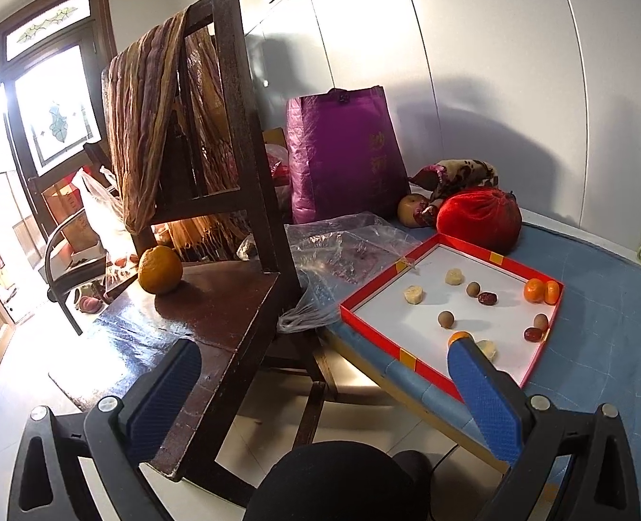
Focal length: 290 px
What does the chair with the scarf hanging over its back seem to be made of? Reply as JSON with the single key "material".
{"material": "wood"}

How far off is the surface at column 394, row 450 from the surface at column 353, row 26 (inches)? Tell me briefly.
Straight line: 45.7 in.

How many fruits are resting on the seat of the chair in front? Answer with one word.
One

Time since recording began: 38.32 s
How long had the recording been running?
38.32 seconds

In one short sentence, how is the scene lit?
Bright daylight comes in through the door at the left, while the seat and table are more dimly lit.

